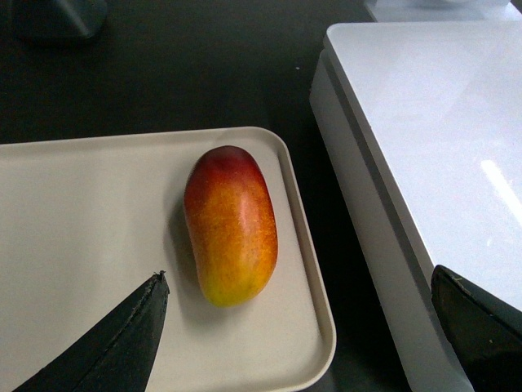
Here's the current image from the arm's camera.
Give the along-axis distance from the fingertip plane to the mango. No need to be exact.
106 mm.
Looking at this frame, should the TCP go left to align with the mango?
Yes.
